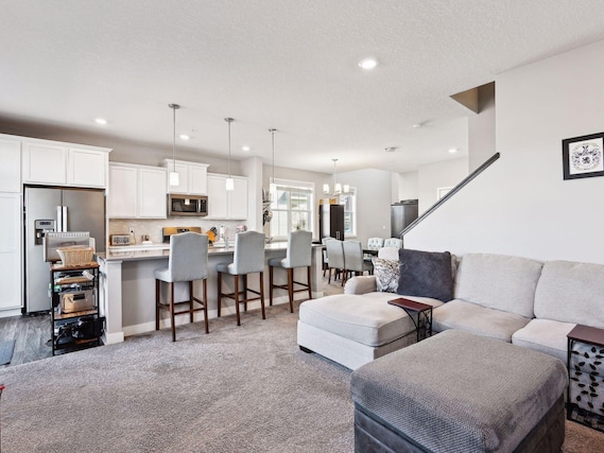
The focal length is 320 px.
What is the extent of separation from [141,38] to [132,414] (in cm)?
267

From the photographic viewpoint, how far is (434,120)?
4.35 m

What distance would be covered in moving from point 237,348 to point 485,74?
3.58m

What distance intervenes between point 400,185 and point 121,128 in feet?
22.9

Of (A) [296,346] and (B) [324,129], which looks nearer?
(A) [296,346]

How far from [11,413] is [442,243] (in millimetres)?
3871

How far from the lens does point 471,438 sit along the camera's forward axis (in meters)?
1.21

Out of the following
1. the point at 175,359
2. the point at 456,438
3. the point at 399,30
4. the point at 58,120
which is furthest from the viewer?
the point at 58,120

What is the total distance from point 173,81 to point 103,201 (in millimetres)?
2607

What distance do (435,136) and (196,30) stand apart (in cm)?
406

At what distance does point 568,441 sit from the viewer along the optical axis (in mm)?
1816

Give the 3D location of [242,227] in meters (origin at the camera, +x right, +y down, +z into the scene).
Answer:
(-1.25, 0.02, 6.55)

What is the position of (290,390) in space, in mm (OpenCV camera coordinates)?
(-88, 1204, 2305)

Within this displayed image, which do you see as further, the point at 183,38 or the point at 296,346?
the point at 296,346

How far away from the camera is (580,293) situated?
2.37 metres

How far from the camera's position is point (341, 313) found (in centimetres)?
260

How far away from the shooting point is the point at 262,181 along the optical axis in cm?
706

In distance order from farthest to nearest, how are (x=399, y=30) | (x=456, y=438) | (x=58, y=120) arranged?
(x=58, y=120), (x=399, y=30), (x=456, y=438)

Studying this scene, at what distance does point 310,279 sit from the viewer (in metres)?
4.91

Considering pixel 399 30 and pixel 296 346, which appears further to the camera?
pixel 296 346

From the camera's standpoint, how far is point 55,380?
7.90 ft

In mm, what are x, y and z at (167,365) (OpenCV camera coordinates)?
(-1161, 1195, 2679)

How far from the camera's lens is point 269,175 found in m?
7.28
